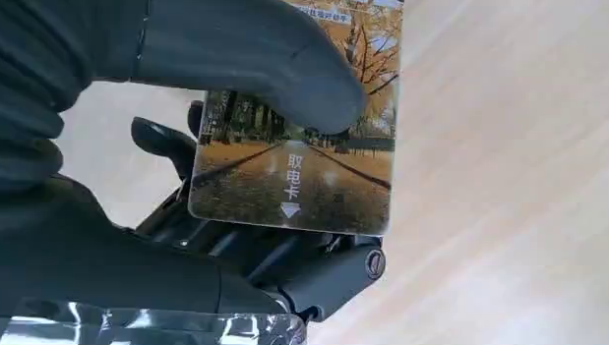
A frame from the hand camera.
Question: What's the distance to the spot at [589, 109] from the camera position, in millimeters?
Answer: About 219 millimeters

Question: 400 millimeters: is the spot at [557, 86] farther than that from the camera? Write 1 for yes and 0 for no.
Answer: 0

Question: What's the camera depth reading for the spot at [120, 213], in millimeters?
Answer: About 237 millimeters

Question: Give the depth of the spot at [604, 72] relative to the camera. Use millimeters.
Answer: About 207 millimeters

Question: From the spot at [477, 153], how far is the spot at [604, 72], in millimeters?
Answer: About 77 millimeters

